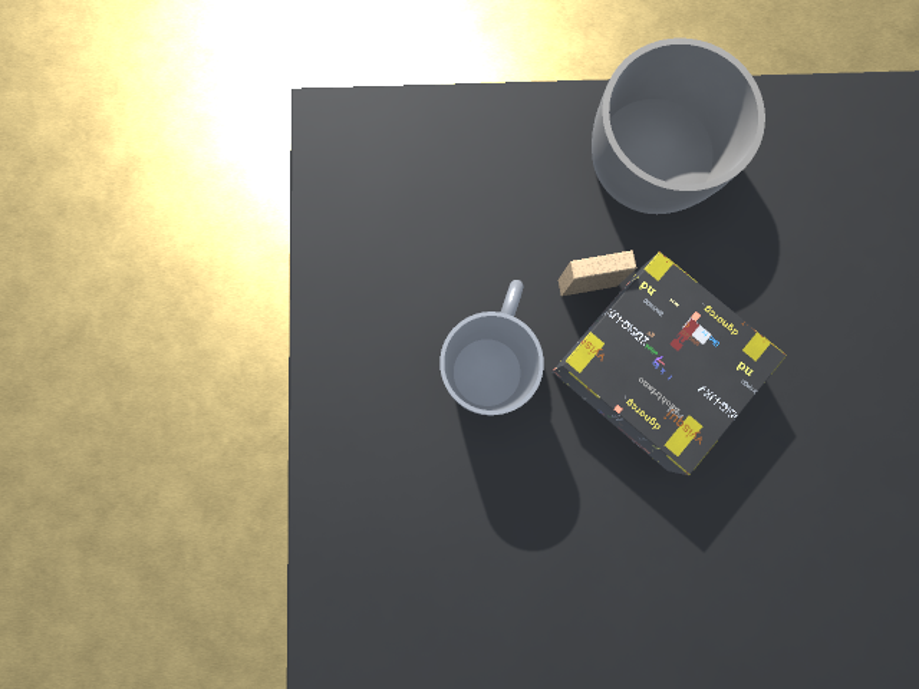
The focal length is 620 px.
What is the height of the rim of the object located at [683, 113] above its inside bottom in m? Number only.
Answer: 0.066
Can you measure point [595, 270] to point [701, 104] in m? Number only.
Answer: 0.189
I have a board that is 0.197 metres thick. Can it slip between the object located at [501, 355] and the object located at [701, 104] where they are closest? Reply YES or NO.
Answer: NO
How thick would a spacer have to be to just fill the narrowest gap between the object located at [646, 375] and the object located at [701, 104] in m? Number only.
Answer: 0.040
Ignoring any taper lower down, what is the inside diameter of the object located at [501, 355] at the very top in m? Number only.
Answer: 0.065
